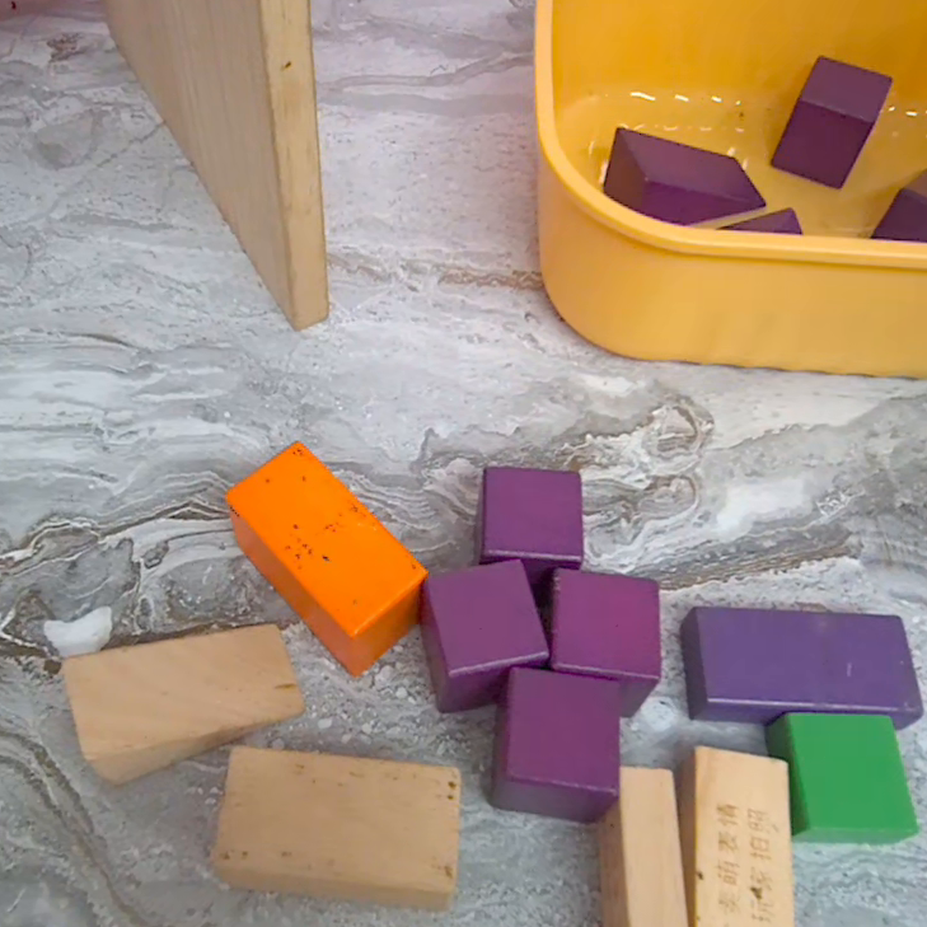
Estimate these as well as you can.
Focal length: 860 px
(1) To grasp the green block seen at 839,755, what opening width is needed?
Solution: Best guess: 3.2 cm.
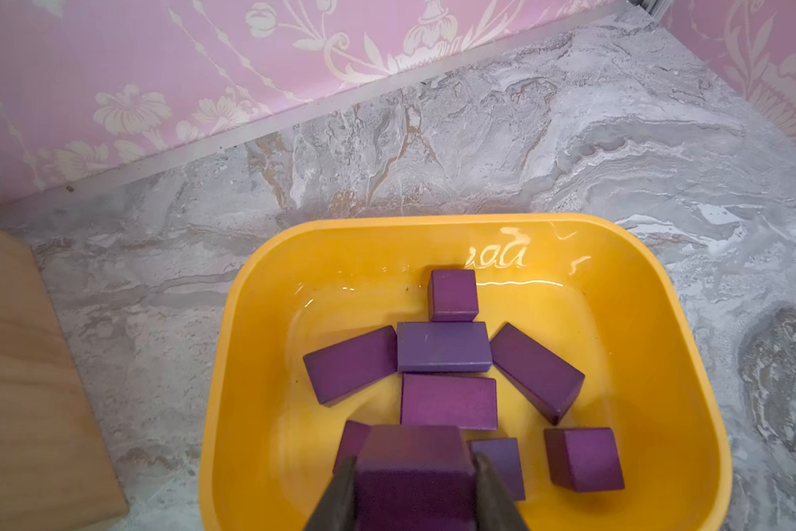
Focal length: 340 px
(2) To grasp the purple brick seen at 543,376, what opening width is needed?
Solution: Best guess: 3.2 cm.
